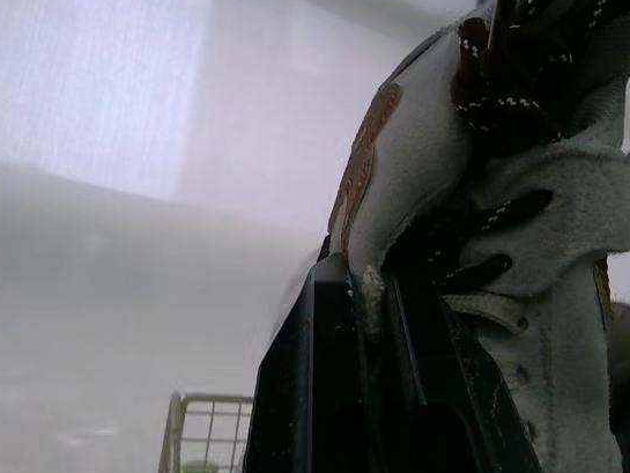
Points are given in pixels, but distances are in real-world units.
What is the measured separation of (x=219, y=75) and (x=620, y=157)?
55.1cm

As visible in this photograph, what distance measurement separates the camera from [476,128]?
0.081 m

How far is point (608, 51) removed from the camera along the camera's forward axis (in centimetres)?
8.4

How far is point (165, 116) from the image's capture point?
1.798 ft

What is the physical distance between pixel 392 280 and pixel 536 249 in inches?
1.08

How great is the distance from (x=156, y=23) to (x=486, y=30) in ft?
1.841

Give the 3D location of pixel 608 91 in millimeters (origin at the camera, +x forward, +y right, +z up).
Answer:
(89, 59, 29)

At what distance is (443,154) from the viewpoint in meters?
0.084

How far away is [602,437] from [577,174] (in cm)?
5.1

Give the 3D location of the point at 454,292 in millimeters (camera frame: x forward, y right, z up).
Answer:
(89, 27, -11)

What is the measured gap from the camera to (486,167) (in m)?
0.088

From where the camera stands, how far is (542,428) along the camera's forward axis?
8.8 cm

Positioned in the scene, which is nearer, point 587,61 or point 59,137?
point 587,61

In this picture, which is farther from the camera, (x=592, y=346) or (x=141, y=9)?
(x=141, y=9)

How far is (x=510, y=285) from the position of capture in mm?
86

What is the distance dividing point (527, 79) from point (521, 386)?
0.188 feet

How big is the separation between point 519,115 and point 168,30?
0.567m

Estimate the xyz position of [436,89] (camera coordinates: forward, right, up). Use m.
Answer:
(0.086, 0.023, 0.028)

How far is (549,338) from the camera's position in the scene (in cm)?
8.6

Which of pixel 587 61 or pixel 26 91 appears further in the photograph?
pixel 26 91

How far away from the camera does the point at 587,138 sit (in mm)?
85
